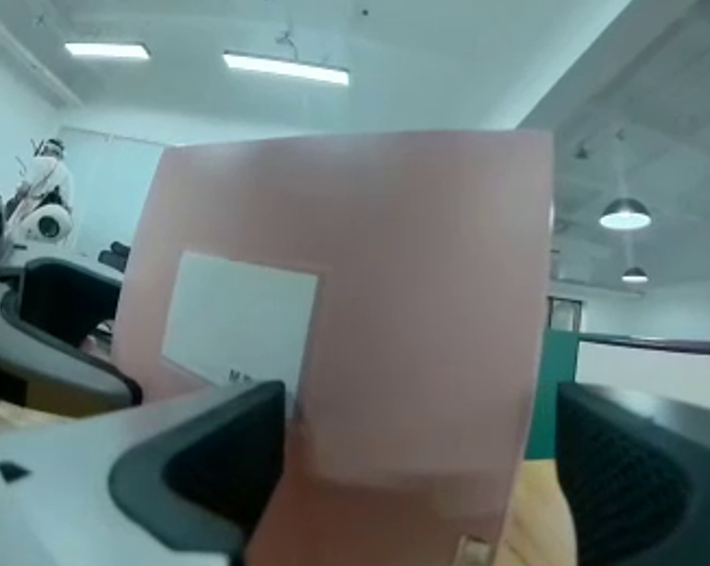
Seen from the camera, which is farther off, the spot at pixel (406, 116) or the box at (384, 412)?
the spot at pixel (406, 116)
